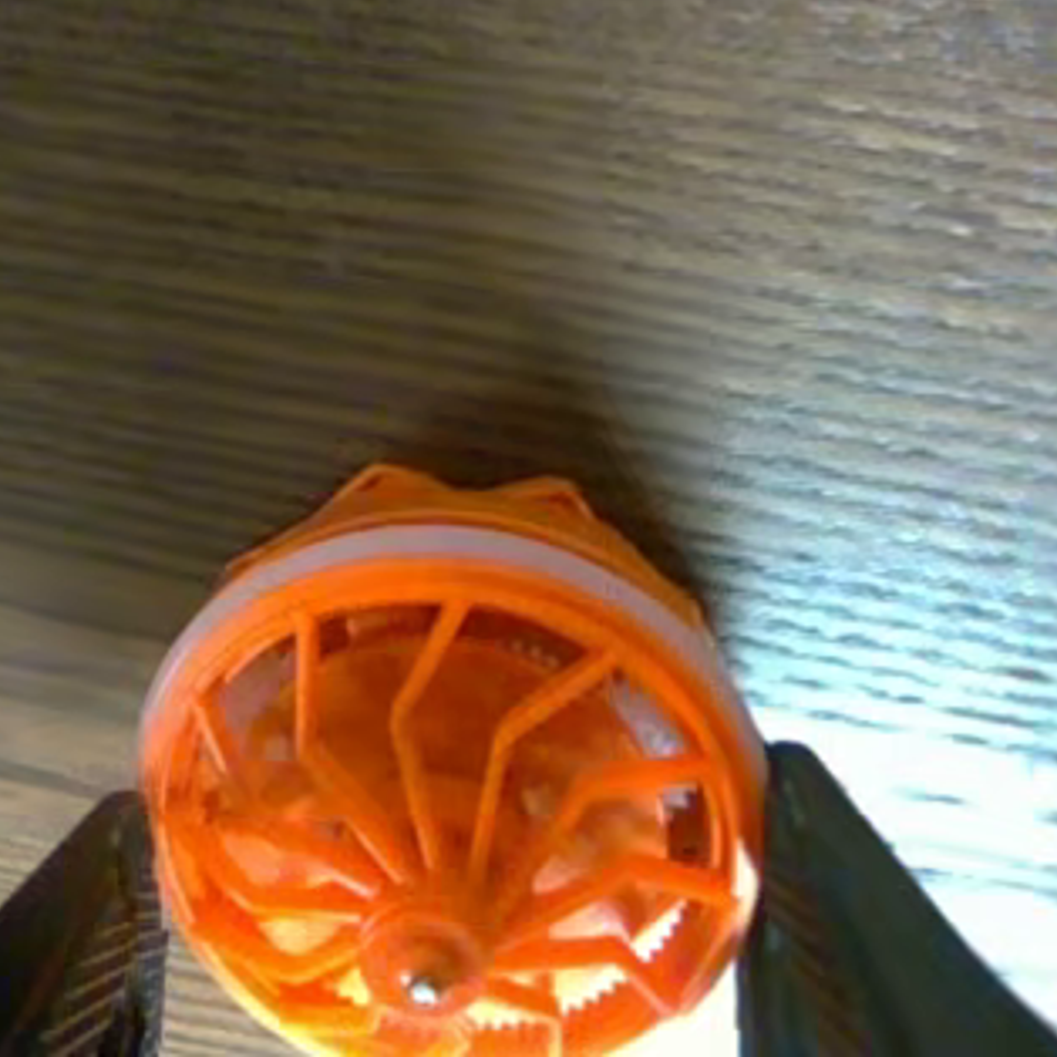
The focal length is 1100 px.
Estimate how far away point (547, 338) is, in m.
0.097
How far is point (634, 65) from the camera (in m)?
0.089
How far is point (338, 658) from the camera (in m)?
0.086
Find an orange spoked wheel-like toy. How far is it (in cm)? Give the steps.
Pixel: (459, 772)
Edges: (143, 760), (762, 760)
Size in the image = 762 − 143 = 619 px
True size ≈ 4.9 cm
Depth = focal length × true size / size in the image = 1100 × 4.9 / 619 = 8.7 cm
